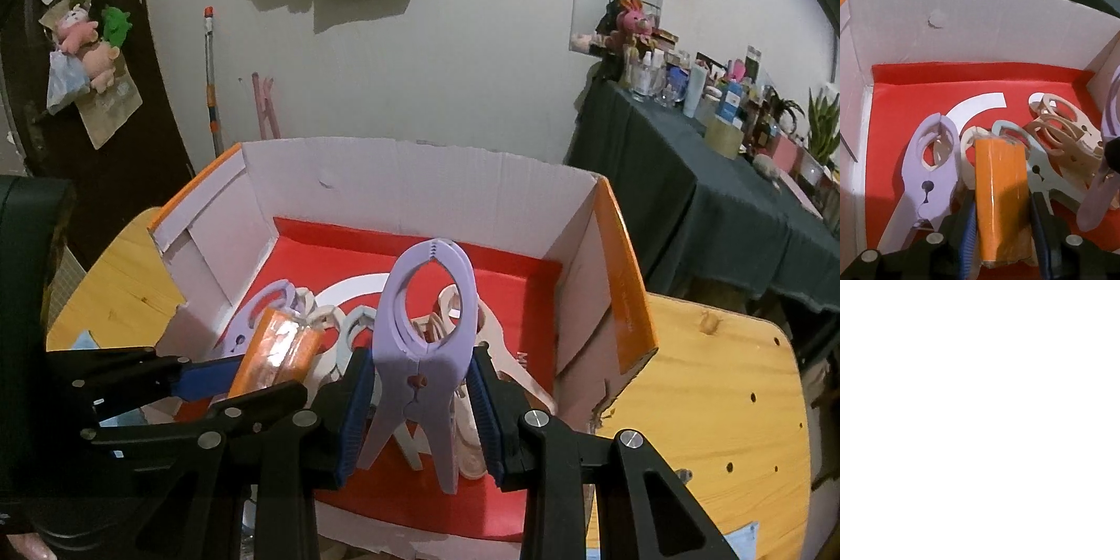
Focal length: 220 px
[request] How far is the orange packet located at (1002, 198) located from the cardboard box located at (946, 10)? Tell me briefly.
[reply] Straight line: 153 mm.
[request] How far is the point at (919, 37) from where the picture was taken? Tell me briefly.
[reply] Estimated at 178 mm.
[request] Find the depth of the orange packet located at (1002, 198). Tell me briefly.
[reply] Close to 106 mm.
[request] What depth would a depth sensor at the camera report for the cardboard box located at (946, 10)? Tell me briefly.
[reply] 162 mm, roughly.
